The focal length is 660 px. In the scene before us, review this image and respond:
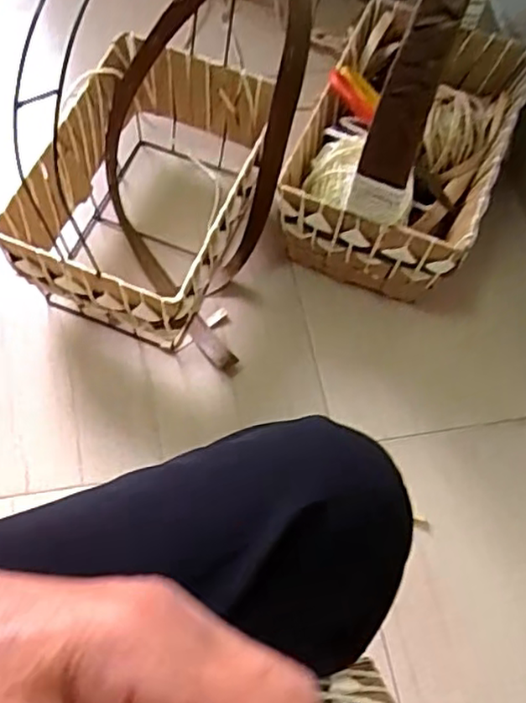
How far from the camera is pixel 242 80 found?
88.7 cm

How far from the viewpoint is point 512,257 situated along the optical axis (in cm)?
95.1

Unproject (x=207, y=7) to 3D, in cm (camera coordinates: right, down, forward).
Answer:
(-9.7, -56.2, 120.2)

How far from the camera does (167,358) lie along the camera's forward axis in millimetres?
846

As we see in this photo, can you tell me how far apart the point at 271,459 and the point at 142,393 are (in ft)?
1.666

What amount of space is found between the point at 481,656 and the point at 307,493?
1.698 ft

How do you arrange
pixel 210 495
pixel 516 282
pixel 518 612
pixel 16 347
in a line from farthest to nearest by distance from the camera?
pixel 516 282 > pixel 16 347 > pixel 518 612 > pixel 210 495

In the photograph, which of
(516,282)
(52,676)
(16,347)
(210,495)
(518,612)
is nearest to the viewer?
(52,676)

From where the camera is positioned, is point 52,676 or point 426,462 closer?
point 52,676

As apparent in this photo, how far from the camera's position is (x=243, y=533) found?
0.320m

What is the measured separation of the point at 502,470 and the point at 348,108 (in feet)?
1.602

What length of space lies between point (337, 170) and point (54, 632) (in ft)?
2.422

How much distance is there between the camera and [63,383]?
82.6cm

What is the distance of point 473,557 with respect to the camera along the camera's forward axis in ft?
2.506

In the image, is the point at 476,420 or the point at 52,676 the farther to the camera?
the point at 476,420

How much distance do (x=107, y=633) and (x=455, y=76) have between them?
3.275 ft

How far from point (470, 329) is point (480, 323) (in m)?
0.016

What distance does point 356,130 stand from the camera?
893 millimetres

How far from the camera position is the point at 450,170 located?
903 mm

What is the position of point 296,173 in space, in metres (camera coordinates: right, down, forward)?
(0.039, -0.210, 0.855)

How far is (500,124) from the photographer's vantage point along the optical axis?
3.016ft

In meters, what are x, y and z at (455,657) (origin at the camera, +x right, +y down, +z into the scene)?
(0.215, 0.340, 0.707)

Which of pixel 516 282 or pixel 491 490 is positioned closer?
pixel 491 490
